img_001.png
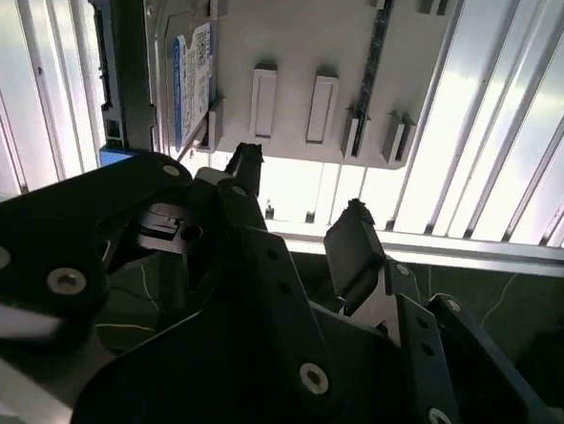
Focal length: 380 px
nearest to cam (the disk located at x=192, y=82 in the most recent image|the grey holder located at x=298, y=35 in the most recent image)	The disk
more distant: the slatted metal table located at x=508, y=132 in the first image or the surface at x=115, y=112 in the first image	The slatted metal table located at x=508, y=132 in the first image
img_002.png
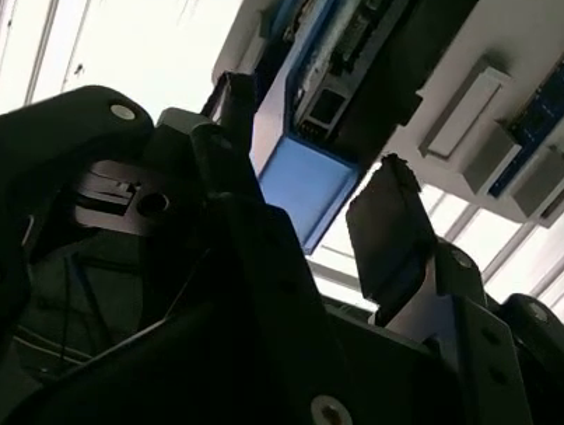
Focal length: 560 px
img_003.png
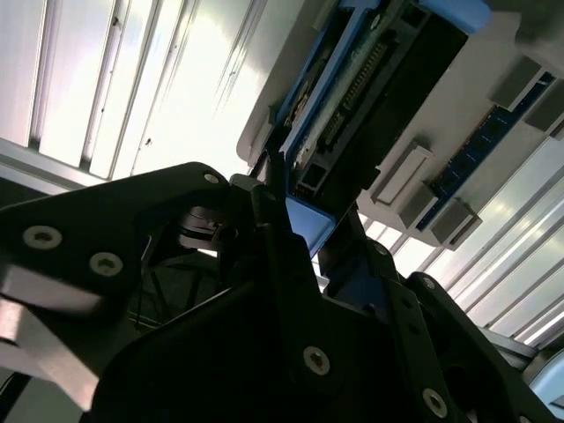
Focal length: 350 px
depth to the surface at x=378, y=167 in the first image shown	34 centimeters
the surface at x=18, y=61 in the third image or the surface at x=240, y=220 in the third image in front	The surface at x=240, y=220 in the third image
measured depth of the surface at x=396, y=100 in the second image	13 centimeters
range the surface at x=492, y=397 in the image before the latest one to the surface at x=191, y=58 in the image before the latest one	24 centimeters
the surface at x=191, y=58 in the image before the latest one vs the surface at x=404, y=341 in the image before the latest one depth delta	19 centimeters
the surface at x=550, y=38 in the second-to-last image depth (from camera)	27 centimeters
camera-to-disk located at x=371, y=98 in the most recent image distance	11 centimeters
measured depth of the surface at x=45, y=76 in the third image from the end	31 centimeters
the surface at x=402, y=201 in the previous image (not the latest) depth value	14 centimeters
